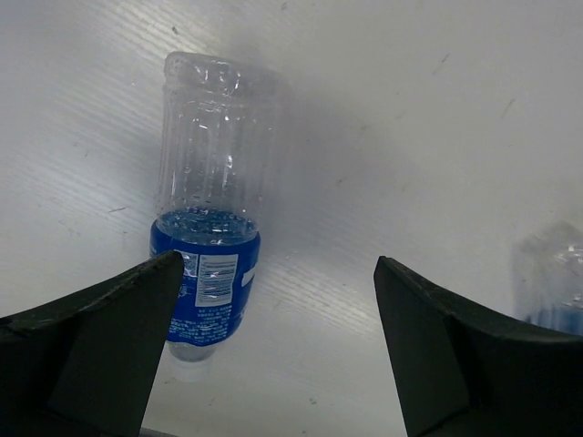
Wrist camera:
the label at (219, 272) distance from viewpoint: 0.198 m
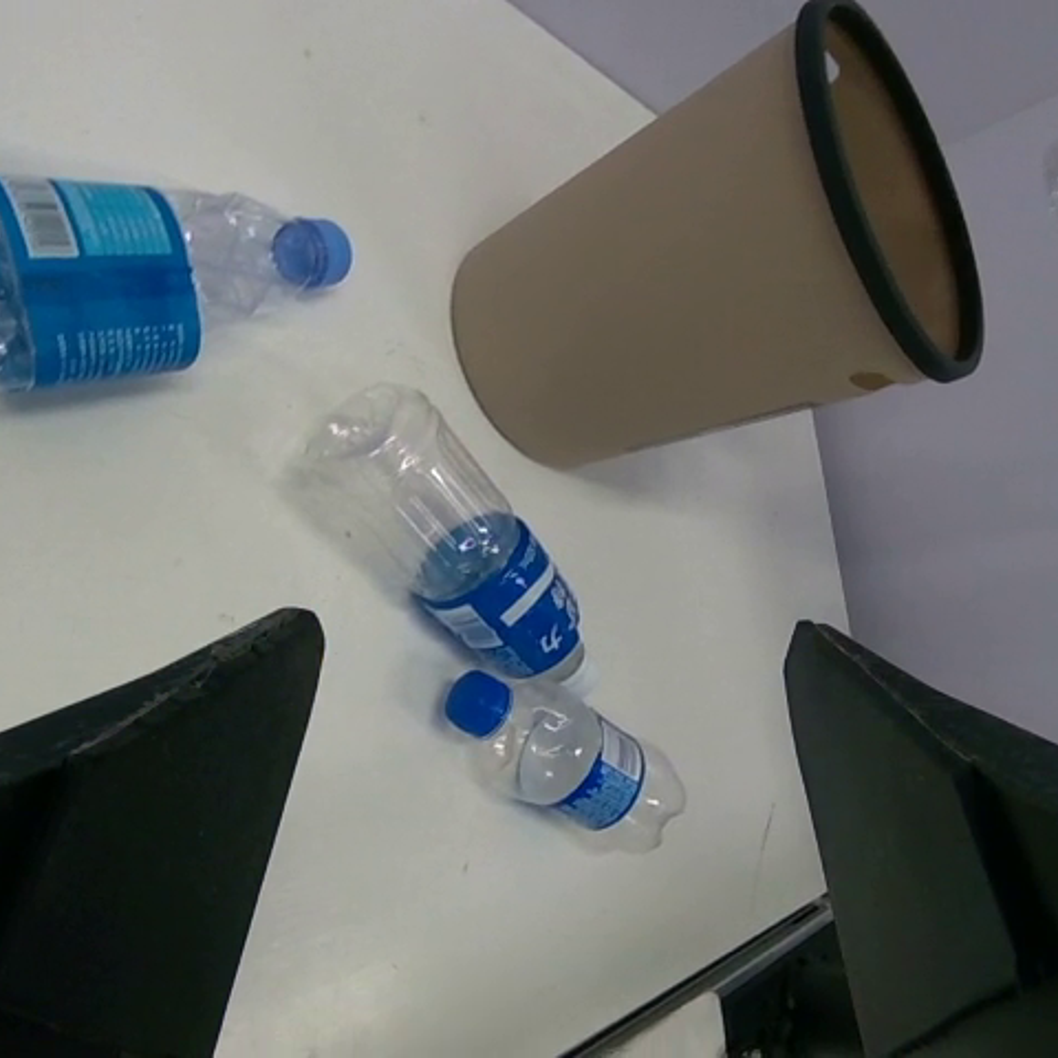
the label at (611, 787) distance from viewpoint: 0.456 m
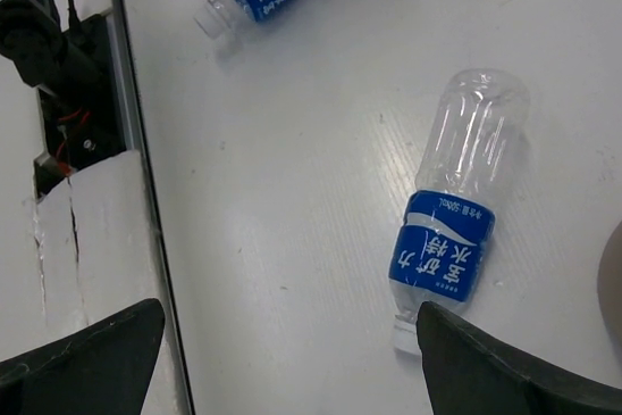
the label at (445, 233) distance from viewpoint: 0.303 m
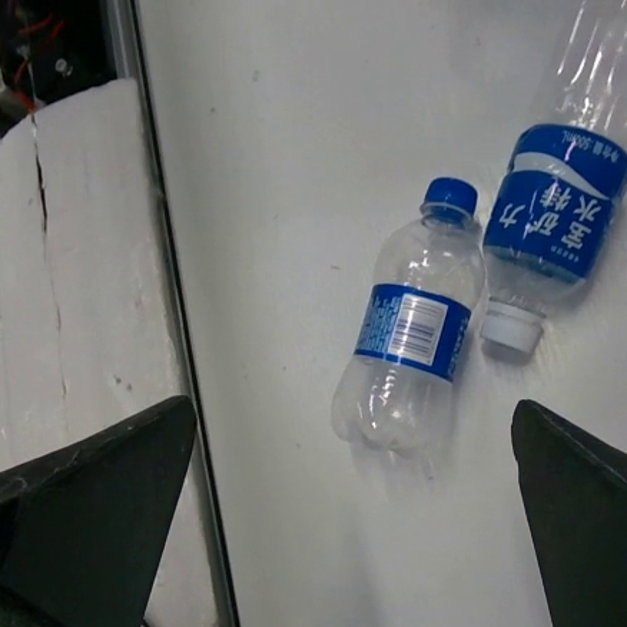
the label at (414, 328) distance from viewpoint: 0.289 m
